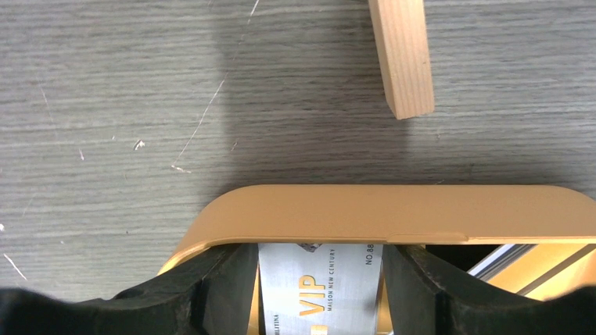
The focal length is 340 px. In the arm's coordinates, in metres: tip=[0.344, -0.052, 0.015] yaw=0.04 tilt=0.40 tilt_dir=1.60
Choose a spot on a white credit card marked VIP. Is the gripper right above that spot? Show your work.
White credit card marked VIP: pixel (318, 283)
Going straight down, the gripper lands at: (320, 232)
Gap right in the image ~ -0.001 m
Gap up in the image ~ -0.024 m
Image right, in the arm's axes = (cos(yaw), sin(yaw)) = (cos(0.04), sin(0.04)) = (0.999, 0.040)
Image up, in the arm's axes = (-sin(yaw), cos(yaw)) = (-0.040, 0.999)
Move = gap right * image right + gap up * image up = -0.001 * (0.999, 0.040) + (-0.024) * (-0.040, 0.999) = (0.000, -0.024) m
New position = tip + move = (0.344, -0.052) + (0.000, -0.024) = (0.344, -0.076) m
Distance to move = sqrt(0.000**2 + (-0.024)**2) = 0.024 m
Lined up (within 0.02 m)? 0.024 >= 0.02, so no
